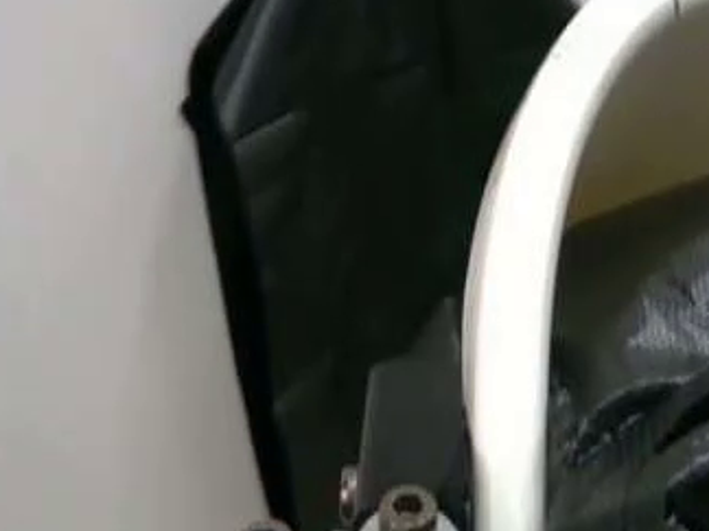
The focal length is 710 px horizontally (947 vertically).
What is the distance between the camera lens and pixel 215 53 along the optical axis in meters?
0.420

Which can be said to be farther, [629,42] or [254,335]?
[254,335]

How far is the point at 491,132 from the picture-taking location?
0.501 meters

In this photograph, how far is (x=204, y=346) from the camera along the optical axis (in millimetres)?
462

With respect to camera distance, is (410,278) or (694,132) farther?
(410,278)

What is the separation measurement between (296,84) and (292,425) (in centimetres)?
15.9

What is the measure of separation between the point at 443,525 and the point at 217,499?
41.8 centimetres

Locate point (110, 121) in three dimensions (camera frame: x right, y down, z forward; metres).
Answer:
(-0.132, -0.058, 0.408)

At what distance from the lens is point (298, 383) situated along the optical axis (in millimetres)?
450

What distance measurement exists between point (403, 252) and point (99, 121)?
0.195 m

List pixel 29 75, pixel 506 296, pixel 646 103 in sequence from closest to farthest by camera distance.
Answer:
pixel 506 296, pixel 646 103, pixel 29 75

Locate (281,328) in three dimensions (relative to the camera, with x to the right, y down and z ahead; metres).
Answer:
(-0.043, 0.030, 0.435)

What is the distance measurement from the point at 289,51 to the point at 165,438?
19.8cm

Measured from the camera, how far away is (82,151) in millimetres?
403

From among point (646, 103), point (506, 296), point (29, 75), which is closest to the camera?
point (506, 296)

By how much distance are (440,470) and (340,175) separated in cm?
34.7

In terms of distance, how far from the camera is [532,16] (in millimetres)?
496

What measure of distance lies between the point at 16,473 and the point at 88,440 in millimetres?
40

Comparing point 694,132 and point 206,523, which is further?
point 206,523

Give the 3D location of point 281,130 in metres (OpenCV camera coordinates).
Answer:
(-0.040, -0.056, 0.411)

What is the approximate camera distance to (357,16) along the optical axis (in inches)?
16.99

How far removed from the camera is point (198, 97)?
42.2 centimetres

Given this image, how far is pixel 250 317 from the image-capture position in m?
0.434
